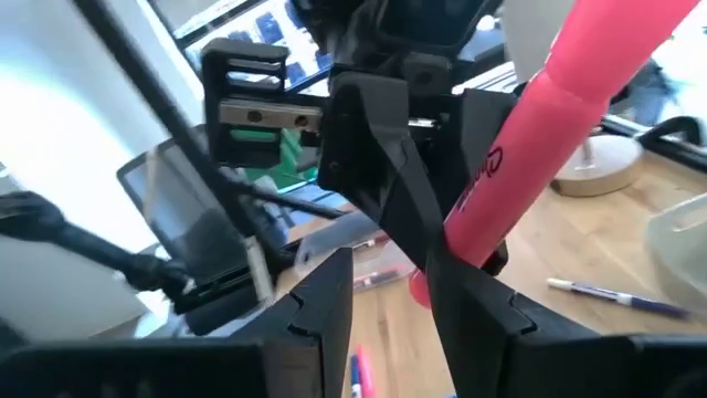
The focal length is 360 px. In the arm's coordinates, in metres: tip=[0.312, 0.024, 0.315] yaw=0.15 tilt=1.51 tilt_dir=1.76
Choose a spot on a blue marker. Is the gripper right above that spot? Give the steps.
Blue marker: at (355, 370)
Spot straight below the gripper: below the image
Offset right in the image ≈ -0.174 m
Offset up in the image ≈ 0.246 m
Image right, in the arm's axes = (cos(yaw), sin(yaw)) = (cos(0.15), sin(0.15)) = (0.989, 0.149)
Image up, in the arm's axes = (-sin(yaw), cos(yaw)) = (-0.149, 0.989)
Move = offset right × image right + offset up × image up = -0.174 × (0.989, 0.149) + 0.246 × (-0.149, 0.989) = (-0.209, 0.217) m
New position = tip + move = (0.312, 0.024) + (-0.209, 0.217) = (0.103, 0.241) m
Length of the move = √((-0.209)² + 0.217²) = 0.301 m
Lined up (within 0.02 m)? 0.301 ≥ 0.02, so no
